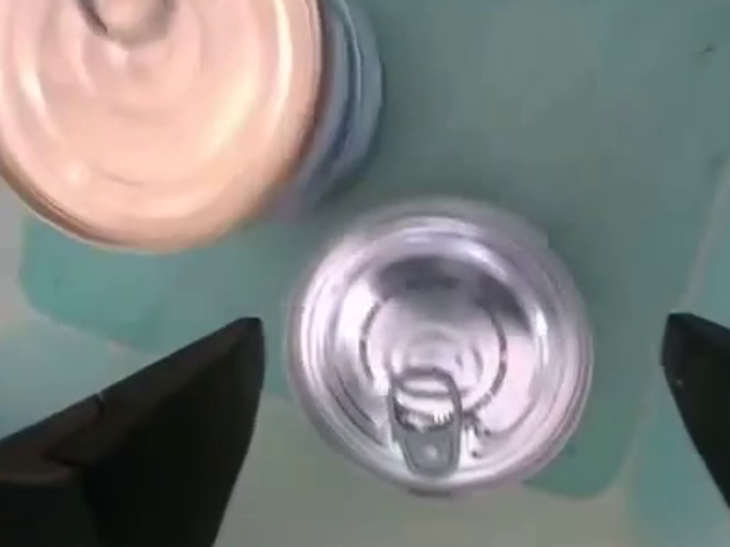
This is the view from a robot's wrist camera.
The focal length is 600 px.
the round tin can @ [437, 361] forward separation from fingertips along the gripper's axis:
2.2 in
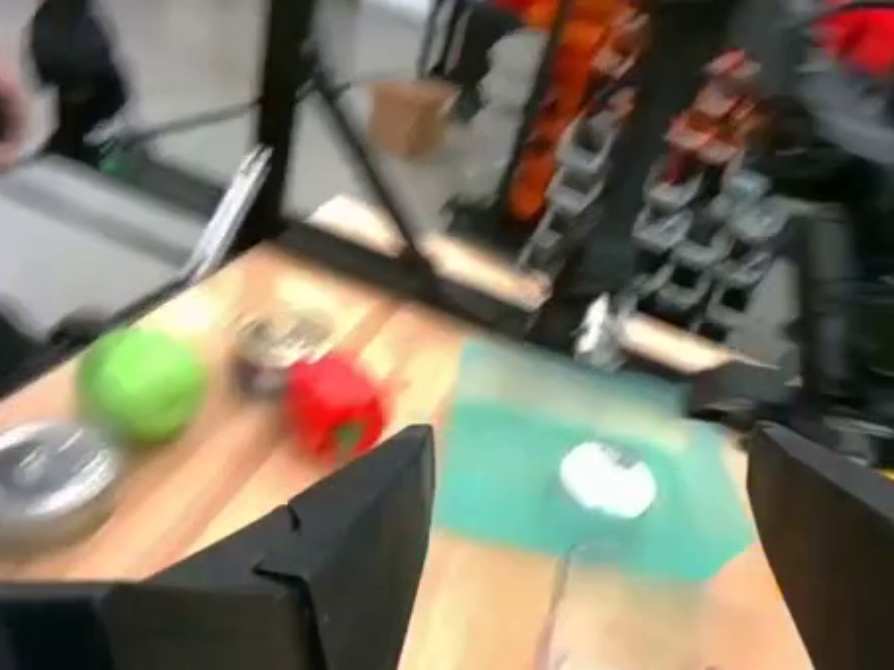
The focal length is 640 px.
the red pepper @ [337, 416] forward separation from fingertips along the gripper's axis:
13.1 in
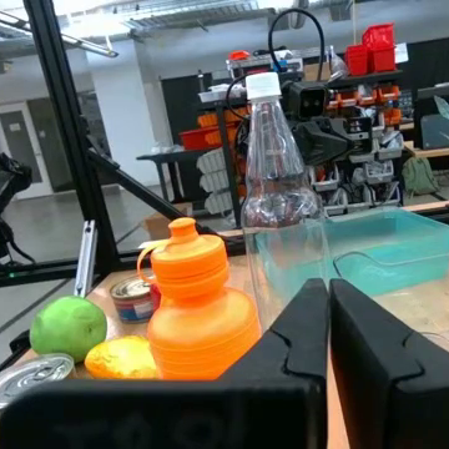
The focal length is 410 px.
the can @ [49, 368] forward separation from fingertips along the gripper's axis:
9.5 in
